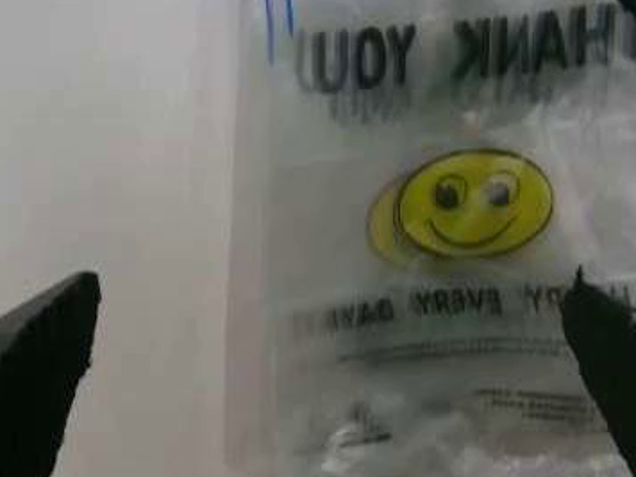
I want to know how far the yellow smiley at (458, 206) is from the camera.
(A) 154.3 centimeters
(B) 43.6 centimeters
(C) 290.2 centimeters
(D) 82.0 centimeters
(B) 43.6 centimeters
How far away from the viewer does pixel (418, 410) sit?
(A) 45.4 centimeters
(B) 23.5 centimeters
(A) 45.4 centimeters
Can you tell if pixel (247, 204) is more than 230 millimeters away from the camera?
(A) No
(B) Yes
(B) Yes
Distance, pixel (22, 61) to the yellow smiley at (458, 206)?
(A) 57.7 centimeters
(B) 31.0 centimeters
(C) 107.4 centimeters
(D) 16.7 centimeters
(B) 31.0 centimeters
